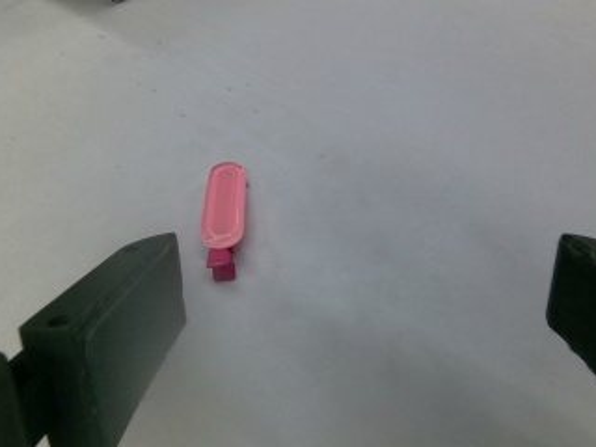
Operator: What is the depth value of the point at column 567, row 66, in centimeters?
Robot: 21.0
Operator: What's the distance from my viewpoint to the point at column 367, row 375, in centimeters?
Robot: 12.8
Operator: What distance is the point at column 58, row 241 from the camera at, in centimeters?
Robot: 16.0
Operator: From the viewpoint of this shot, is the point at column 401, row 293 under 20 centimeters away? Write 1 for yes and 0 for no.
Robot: 1
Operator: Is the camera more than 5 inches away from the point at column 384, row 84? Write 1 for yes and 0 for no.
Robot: 1
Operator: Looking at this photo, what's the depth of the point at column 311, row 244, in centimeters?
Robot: 15.5
